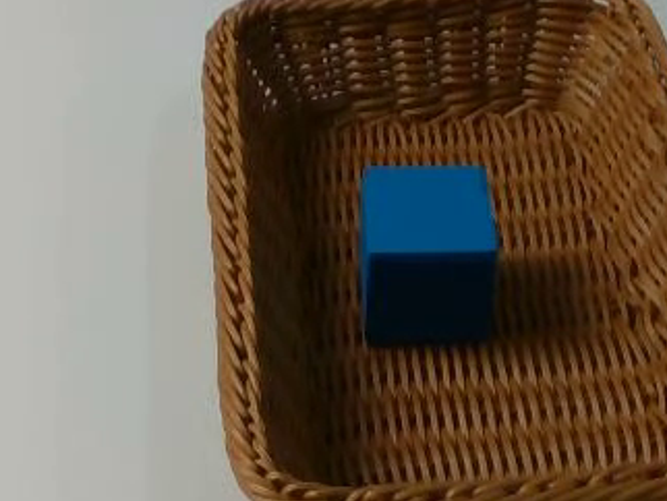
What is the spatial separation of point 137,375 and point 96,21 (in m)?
0.256

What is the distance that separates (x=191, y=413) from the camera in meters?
0.506

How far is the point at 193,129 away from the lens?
0.635m

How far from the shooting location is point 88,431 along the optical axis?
500 mm

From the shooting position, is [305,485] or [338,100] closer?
[305,485]

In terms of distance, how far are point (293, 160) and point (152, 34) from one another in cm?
13.9

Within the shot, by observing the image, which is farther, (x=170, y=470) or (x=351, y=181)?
(x=351, y=181)

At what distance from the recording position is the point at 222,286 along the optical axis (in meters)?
0.467

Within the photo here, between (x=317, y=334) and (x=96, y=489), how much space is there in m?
0.110

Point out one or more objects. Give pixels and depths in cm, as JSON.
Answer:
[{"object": "blue cube", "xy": [429, 251], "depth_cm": 47.7}]

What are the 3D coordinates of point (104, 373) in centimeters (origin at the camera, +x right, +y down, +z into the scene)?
(-9.4, 5.1, 52.1)

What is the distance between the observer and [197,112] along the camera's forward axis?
0.645 metres

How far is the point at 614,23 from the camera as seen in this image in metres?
0.590

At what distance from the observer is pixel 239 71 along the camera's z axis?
0.569m

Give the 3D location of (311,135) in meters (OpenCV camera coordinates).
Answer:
(-0.010, -0.055, 0.617)

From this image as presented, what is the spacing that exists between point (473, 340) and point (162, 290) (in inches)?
5.47

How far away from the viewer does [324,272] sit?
21.61 inches
